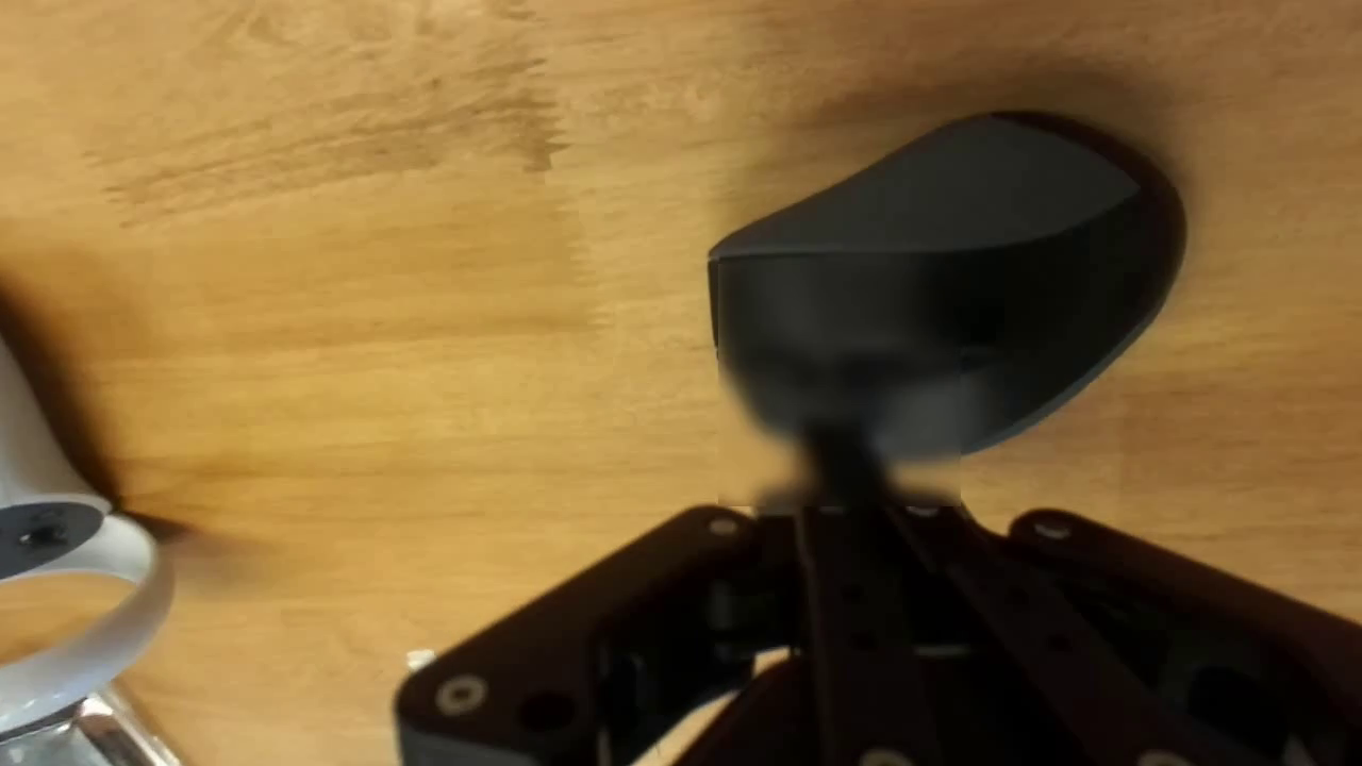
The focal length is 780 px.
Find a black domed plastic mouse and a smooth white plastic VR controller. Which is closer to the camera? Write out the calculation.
Black domed plastic mouse: at (939, 294), depth ≈ 15.5 cm
Smooth white plastic VR controller: at (54, 677), depth ≈ 24.5 cm
Depths: 15.5 < 24.5
Closer: black domed plastic mouse
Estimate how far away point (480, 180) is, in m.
0.201
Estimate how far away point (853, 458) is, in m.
0.148
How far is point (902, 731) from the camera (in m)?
0.072
